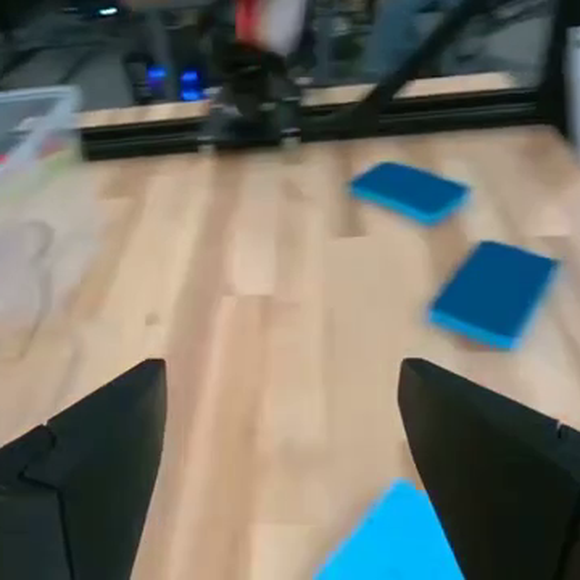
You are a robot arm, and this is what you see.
you need to point at the light-blue sponge near (405,532) - up or down in your camera picture?
Answer:
down
What's the horizontal offset of the light-blue sponge near (405,532) from the tool tip in this view? [inches]
Answer:
2.9 to the right
For this image, determine the depth of the light-blue sponge near (405,532). [inches]
Answer:
10.4
